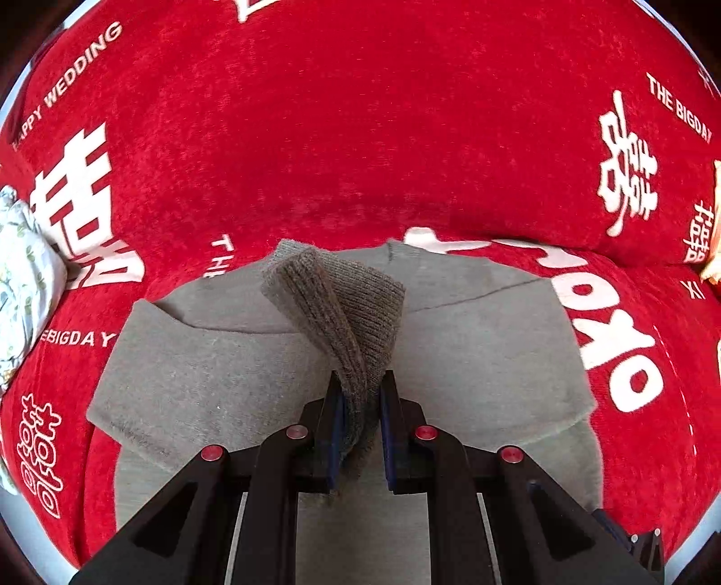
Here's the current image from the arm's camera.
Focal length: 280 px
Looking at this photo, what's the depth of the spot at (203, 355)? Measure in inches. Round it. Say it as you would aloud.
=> Nine inches
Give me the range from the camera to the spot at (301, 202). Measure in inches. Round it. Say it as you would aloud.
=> Eleven inches
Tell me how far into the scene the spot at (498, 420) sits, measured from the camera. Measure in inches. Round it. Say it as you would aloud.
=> Seven inches
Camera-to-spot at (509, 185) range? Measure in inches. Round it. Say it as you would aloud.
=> Nine inches
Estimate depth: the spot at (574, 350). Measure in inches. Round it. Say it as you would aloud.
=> Eight inches
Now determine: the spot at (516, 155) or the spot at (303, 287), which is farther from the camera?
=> The spot at (516, 155)
